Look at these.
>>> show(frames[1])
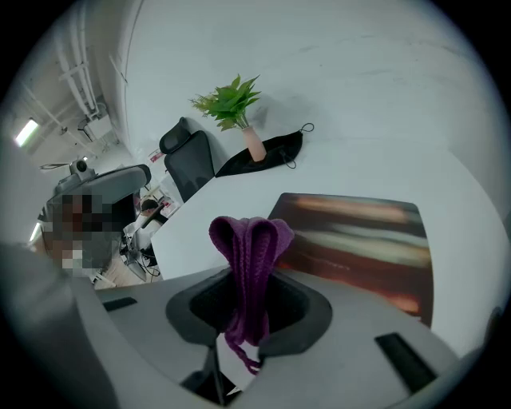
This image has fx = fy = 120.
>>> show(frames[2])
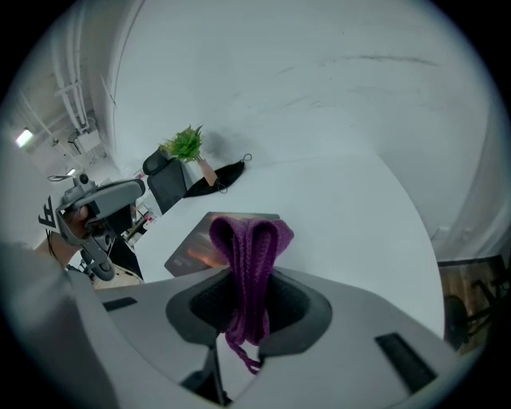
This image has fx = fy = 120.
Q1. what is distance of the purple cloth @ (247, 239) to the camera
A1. Close to 0.089 metres.

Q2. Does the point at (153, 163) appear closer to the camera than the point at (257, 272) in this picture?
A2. nope

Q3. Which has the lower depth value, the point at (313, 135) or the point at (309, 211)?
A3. The point at (309, 211) is nearer the lens.

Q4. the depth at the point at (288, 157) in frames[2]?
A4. Somewhere near 0.466 metres.

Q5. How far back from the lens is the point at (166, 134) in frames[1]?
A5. Somewhere near 0.711 metres.

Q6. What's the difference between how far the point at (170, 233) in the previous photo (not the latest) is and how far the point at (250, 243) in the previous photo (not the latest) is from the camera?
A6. Just about 0.231 metres.

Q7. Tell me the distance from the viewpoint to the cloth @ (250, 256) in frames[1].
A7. I'd say 0.086 metres.

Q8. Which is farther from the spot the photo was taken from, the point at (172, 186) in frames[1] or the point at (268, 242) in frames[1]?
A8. The point at (172, 186) in frames[1] is the more distant one.

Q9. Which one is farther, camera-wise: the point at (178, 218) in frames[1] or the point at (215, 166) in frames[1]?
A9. The point at (215, 166) in frames[1], I'd say.

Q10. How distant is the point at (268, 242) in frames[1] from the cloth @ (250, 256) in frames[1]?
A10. 0.018 metres

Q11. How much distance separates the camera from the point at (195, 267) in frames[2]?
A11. Roughly 0.214 metres.

